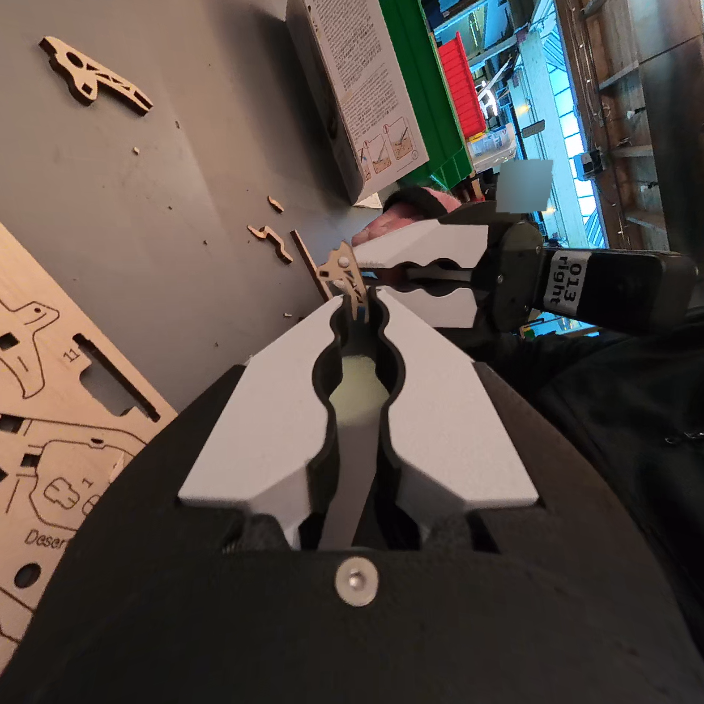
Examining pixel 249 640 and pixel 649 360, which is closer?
pixel 249 640

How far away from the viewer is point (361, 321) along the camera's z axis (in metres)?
0.280

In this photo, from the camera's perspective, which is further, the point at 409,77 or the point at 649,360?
the point at 409,77

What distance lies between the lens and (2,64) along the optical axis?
101mm

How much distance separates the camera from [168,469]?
0.070 m

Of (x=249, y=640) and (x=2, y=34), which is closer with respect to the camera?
(x=249, y=640)

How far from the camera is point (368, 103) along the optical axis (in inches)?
10.96

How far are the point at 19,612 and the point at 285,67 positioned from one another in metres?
0.344

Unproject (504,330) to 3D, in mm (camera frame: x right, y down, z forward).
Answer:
(103, -17, 241)

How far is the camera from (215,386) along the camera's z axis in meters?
0.089

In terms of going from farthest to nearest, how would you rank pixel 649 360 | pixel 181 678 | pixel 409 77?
pixel 409 77 > pixel 649 360 > pixel 181 678

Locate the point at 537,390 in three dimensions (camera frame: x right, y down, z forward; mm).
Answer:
(199, 38, 385)

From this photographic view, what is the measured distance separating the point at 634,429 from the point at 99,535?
32.9 centimetres

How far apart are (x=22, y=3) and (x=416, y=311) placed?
7.32 inches

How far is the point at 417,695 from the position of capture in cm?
4.2

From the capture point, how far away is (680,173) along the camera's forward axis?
3.370m

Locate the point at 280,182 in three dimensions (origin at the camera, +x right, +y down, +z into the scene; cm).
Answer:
(-4.5, -11.0, 22.3)

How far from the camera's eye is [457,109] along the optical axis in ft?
5.394

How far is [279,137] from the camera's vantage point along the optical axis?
238 mm

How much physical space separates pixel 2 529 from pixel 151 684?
6.4cm

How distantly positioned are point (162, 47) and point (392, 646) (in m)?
0.229

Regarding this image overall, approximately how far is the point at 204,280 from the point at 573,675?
6.05 inches

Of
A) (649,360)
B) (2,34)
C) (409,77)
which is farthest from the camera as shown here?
(409,77)
